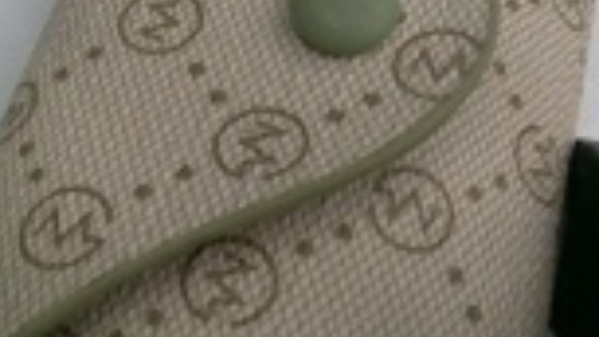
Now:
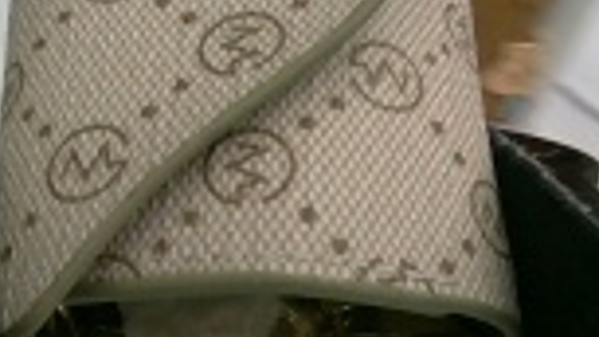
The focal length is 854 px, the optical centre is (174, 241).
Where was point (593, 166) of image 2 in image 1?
on the gripper
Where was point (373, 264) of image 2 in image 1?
moved
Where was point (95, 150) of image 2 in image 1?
moved
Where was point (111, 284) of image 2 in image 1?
moved
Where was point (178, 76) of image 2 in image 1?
moved
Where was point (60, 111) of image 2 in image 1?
moved
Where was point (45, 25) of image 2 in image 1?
moved
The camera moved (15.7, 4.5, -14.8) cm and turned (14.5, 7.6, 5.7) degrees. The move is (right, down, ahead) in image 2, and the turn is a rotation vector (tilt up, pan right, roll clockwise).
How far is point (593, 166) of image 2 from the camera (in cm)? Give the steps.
Same point in image 1: it moves with the camera, so can't triangulate
Depth: about 10.1 cm
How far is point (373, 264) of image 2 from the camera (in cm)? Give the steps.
Same point in image 1: it moved, so can't triangulate
Depth: about 8.5 cm
